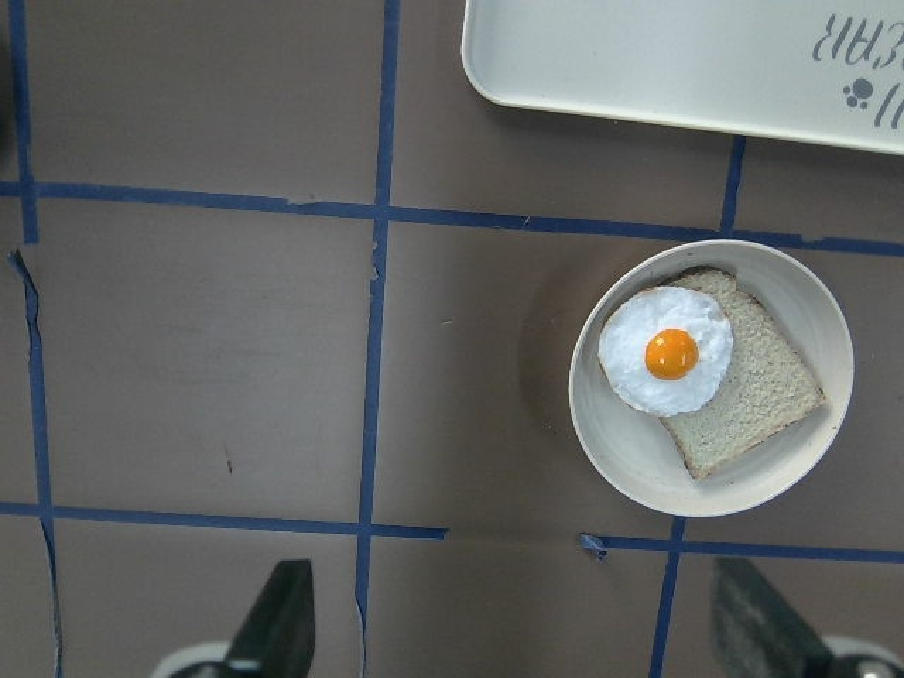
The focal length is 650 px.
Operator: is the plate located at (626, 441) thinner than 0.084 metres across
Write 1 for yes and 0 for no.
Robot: 0
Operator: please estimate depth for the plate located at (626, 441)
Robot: 484 millimetres
